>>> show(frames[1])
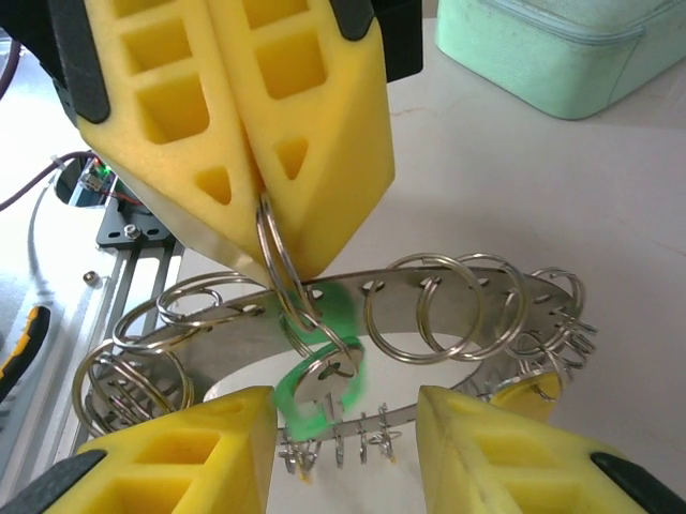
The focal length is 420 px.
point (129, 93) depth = 7 cm
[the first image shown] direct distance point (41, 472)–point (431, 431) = 30 cm
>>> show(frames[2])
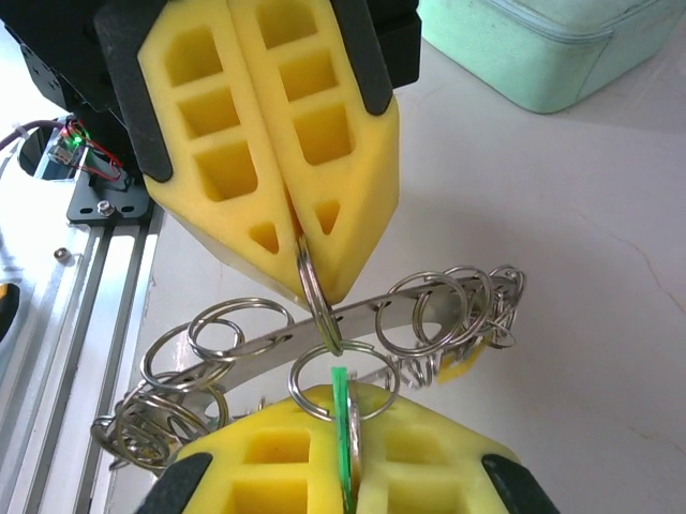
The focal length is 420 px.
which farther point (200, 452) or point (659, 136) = point (659, 136)
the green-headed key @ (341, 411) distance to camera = 7 cm
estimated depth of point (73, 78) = 11 cm
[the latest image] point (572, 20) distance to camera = 38 cm
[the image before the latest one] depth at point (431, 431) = 8 cm
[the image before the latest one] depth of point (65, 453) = 27 cm
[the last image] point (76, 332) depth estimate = 31 cm
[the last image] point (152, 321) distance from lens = 32 cm
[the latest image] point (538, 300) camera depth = 33 cm
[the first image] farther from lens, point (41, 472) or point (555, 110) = point (555, 110)
